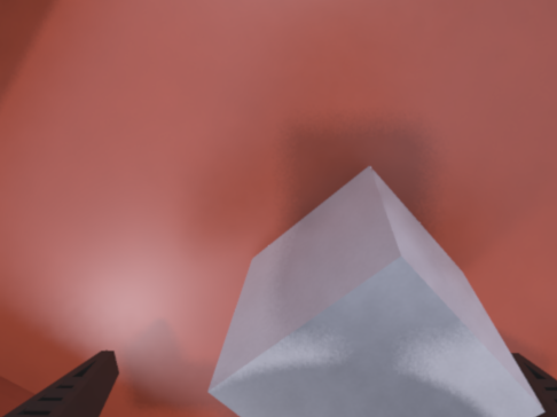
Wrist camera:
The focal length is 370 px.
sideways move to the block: Right 10 mm
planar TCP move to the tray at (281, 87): Left 7 mm; up 65 mm
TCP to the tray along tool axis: 24 mm
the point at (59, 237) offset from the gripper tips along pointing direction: 25 mm
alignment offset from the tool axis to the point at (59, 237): Left 74 mm; up 22 mm
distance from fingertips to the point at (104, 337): 74 mm
